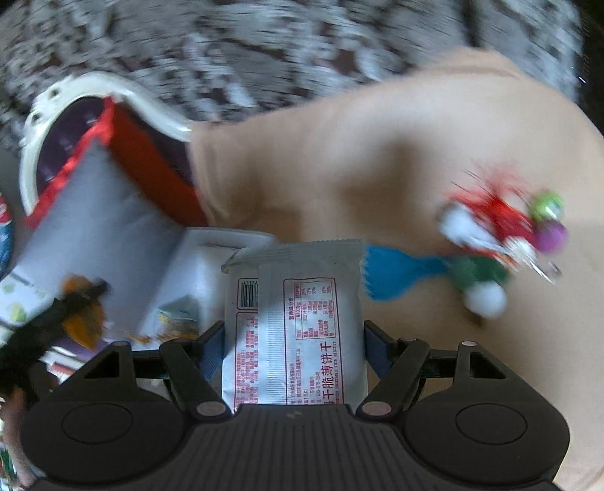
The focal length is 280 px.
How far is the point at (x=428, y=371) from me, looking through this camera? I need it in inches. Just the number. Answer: 3.1
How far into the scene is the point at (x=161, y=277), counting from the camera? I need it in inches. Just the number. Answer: 20.1
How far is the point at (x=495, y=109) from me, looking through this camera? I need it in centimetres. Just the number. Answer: 30.0
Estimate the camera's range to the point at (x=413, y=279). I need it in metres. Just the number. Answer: 0.387
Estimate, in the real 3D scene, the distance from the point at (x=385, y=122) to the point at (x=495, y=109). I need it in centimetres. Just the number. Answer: 18.9
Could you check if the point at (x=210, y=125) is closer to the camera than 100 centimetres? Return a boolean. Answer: true
